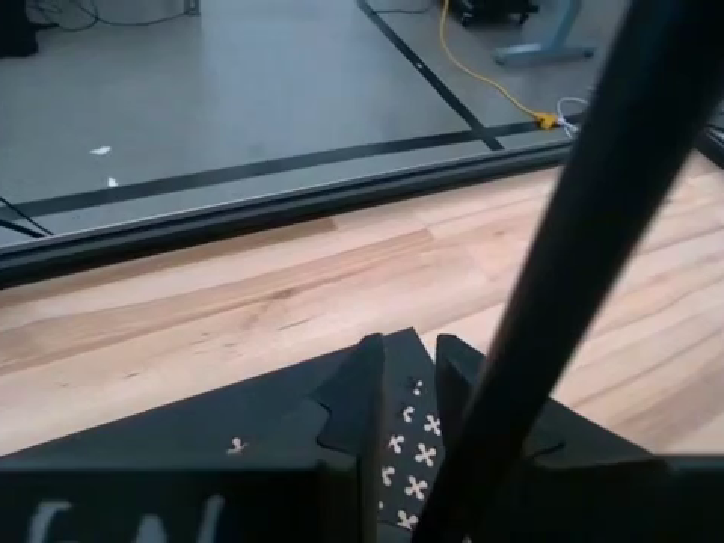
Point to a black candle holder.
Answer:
(592,225)

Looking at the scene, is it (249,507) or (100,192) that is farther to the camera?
(100,192)

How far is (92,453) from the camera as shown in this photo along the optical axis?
146 mm

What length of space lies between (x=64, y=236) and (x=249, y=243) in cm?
12.9

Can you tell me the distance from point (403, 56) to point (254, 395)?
2627 mm

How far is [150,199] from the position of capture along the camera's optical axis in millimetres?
1572

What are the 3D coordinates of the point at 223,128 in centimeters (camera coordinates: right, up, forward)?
(-52.8, 54.6, 187.9)

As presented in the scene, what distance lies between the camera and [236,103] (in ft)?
6.573

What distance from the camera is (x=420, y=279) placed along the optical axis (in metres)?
0.394

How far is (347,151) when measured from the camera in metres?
1.918

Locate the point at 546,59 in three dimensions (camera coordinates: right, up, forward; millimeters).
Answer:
(1059, 1215, 2781)

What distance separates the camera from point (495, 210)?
463mm

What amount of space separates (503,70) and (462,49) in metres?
0.262

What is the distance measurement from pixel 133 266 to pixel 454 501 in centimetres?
34.4

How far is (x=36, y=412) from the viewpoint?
0.927 feet

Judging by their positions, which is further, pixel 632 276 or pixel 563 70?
pixel 563 70

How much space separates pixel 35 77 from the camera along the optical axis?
1879 millimetres

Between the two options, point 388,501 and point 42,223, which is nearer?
point 388,501
